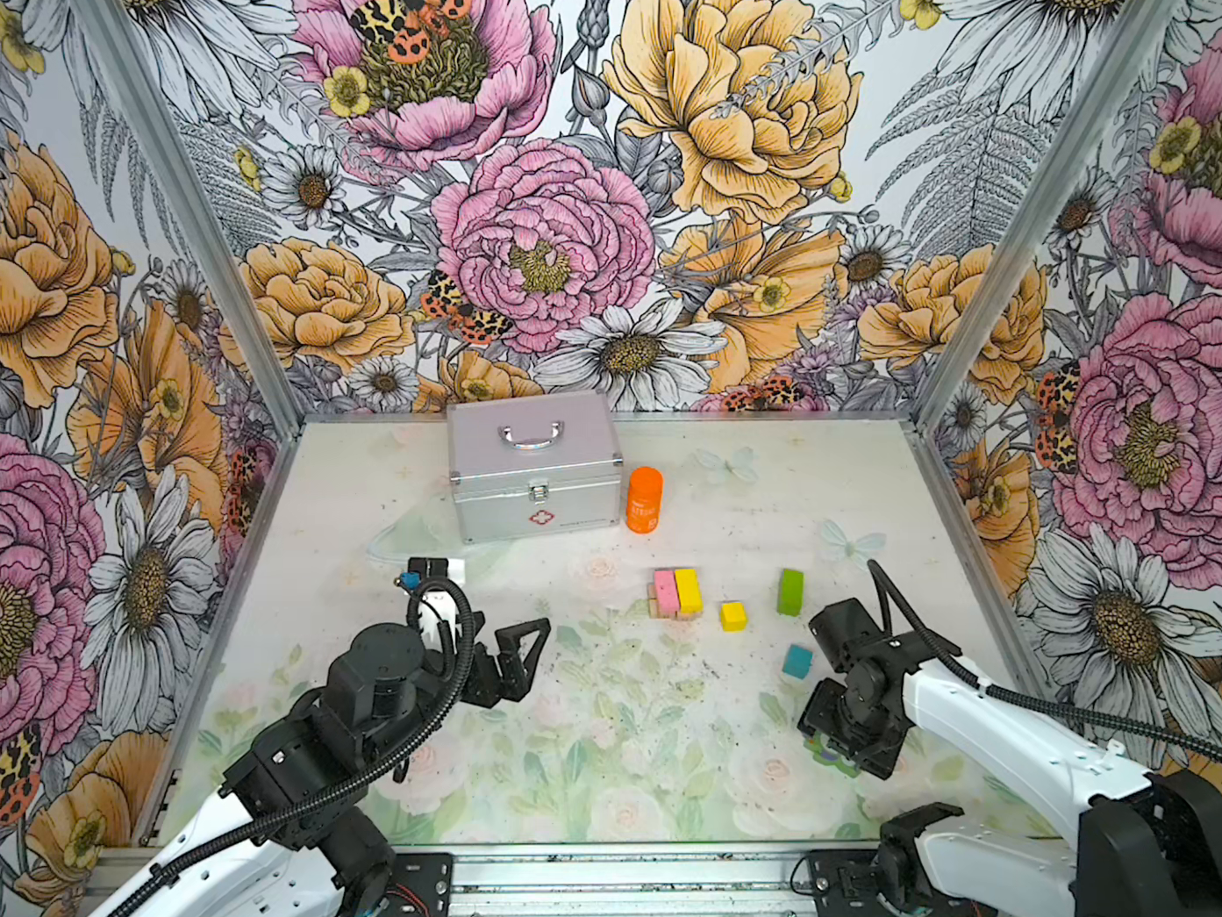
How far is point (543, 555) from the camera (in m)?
1.051
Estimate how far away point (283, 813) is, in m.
0.489
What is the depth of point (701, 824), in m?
0.803
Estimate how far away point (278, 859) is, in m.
0.492
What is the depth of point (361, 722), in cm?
51.8
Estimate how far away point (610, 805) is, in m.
0.817
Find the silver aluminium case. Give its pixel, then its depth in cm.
(531, 466), 98.0 cm
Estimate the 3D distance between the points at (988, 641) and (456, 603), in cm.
82.3
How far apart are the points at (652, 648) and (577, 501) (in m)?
0.241
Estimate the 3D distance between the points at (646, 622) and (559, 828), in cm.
29.8
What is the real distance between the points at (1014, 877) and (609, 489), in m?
0.638
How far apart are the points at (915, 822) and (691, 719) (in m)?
0.284
